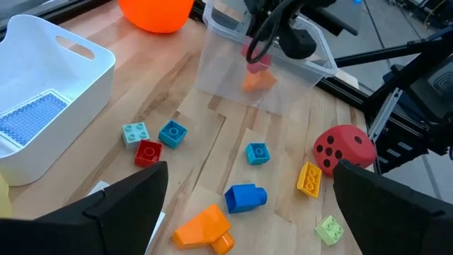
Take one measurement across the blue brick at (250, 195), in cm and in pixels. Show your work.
True span ≈ 6.3 cm
Opposite edges: (225, 200), (266, 193)
Apparent span = √((266 - 225)² + (200 - 193)²) = 42 px
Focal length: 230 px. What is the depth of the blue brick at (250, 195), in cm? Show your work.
Distance = focal length · true span / apparent span = 230 · 6.3 / 42 = 34.5 cm
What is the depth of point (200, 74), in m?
0.44
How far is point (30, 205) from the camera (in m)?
0.25
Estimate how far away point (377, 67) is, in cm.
312.0
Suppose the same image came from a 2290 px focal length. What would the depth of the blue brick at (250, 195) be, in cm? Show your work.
Distance = focal length · true span / apparent span = 2290 · 6.3 / 42 = 343.5 cm
